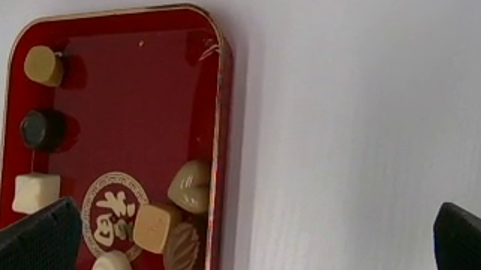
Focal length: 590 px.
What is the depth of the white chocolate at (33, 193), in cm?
36.2
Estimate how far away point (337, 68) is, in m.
0.29
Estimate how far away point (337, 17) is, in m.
0.29
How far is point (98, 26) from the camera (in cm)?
35.4
